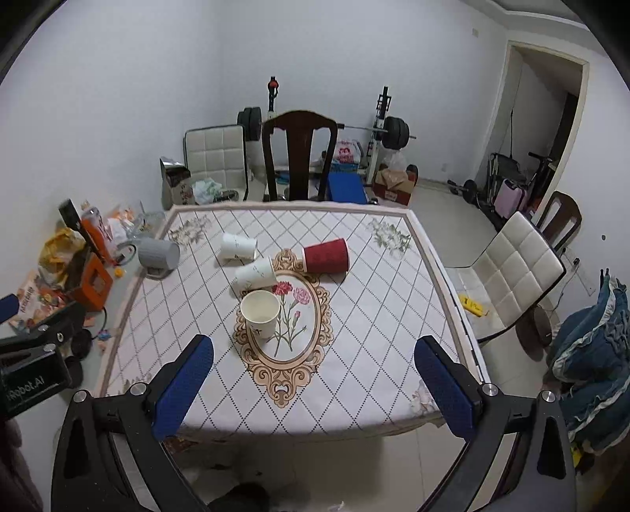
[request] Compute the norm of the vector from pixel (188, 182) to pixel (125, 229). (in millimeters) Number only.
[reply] 547
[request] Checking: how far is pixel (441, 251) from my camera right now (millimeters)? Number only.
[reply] 1836
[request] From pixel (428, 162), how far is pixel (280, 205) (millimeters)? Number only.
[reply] 2451
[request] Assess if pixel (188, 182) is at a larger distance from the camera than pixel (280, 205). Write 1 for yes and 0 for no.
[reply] 1
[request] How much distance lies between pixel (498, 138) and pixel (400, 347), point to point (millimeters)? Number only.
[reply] 3232
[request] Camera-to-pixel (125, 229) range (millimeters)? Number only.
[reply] 663
